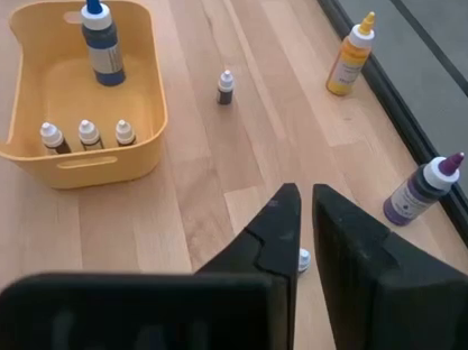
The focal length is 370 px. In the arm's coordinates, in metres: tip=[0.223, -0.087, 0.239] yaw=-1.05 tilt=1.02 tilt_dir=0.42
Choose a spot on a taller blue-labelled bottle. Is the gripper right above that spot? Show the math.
Taller blue-labelled bottle: at (100, 37)
Going straight down, the gripper lands at: (227, 348)
Gap right in the picture ≈ -0.157 m
Gap up in the picture ≈ 0.270 m
Picture right, in the arm's axes = (cos(yaw), sin(yaw)) = (cos(-1.05), sin(-1.05)) = (0.498, -0.867)
Picture up, in the arm's axes = (-sin(yaw), cos(yaw)) = (0.867, 0.498)
Move = gap right × picture right + gap up × picture up = -0.157 × (0.498, -0.867) + 0.270 × (0.867, 0.498) = (0.156, 0.271) m
New position = tip + move = (0.223, -0.087) + (0.156, 0.271) = (0.379, 0.184) m
Distance to move = √(0.156² + 0.271²) = 0.313 m
Lined up (within 0.02 m)? 0.313 ≥ 0.02, so no
